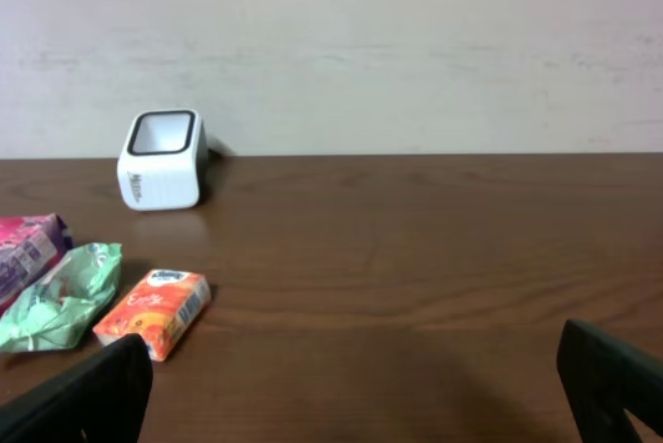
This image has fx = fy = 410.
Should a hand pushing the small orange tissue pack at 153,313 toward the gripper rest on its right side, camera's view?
no
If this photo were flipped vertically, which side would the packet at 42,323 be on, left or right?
left
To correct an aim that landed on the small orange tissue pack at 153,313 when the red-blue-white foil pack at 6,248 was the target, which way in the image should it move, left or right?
left
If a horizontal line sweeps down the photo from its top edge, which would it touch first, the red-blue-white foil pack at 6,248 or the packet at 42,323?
the red-blue-white foil pack
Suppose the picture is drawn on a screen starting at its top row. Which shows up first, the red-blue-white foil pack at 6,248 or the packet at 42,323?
the red-blue-white foil pack
